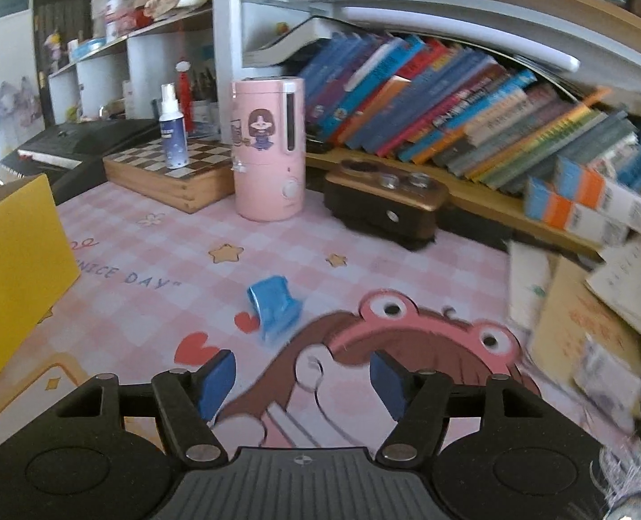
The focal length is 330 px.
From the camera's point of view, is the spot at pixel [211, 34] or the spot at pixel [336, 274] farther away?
spot at pixel [211, 34]
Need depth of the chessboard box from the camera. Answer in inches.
15.7
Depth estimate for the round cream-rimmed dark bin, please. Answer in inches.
Round cream-rimmed dark bin not found.
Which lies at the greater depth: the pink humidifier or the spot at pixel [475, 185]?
spot at pixel [475, 185]
